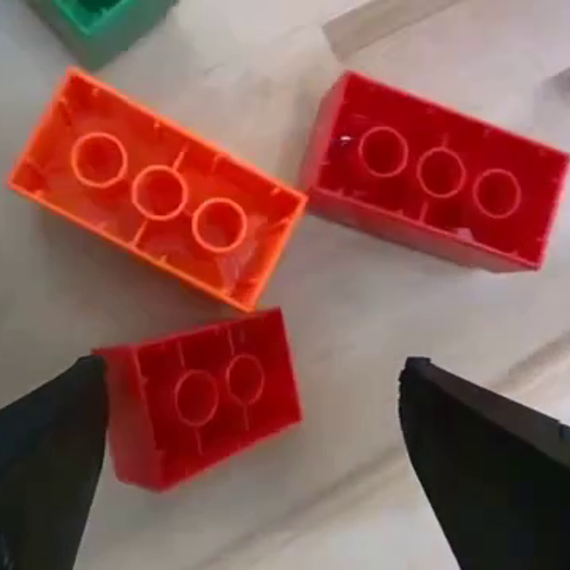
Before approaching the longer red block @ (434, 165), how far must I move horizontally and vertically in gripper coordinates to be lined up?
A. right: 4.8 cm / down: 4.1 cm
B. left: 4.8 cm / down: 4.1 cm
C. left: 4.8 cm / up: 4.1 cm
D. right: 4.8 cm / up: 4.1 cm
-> D
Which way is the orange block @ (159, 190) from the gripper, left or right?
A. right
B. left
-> B
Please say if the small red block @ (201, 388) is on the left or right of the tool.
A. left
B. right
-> A
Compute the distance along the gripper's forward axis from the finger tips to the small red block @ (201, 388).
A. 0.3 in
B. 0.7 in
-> A
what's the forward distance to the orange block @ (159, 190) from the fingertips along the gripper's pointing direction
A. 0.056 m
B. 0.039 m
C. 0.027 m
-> C
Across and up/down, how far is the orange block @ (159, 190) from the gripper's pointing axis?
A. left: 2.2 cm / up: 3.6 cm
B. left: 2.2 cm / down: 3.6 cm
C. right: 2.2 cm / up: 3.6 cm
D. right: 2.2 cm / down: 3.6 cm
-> A
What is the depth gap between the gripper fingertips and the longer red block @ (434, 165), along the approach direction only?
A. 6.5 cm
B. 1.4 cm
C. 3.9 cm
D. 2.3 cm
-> C
